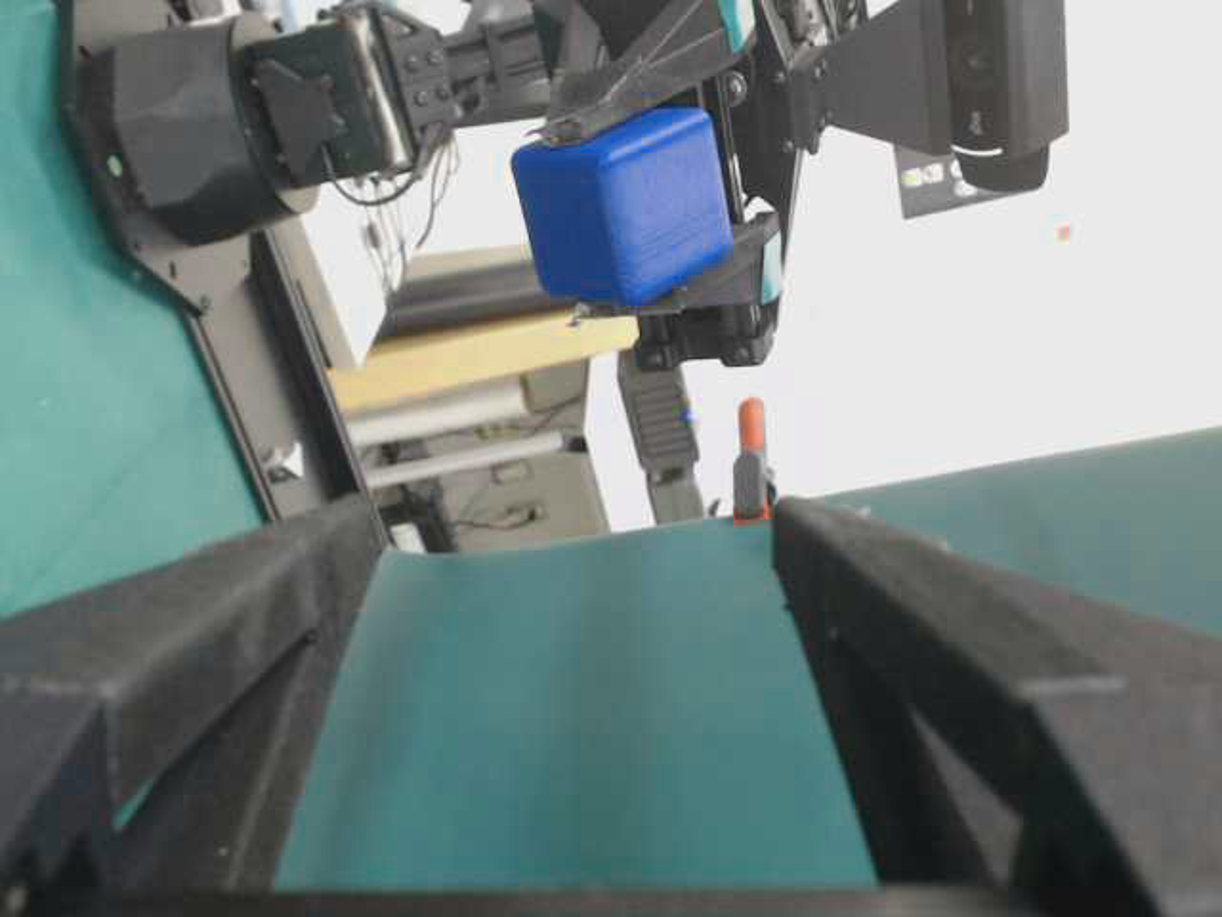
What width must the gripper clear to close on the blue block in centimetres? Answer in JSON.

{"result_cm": 5.1}

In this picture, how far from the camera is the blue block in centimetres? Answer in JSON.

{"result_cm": 30.1}

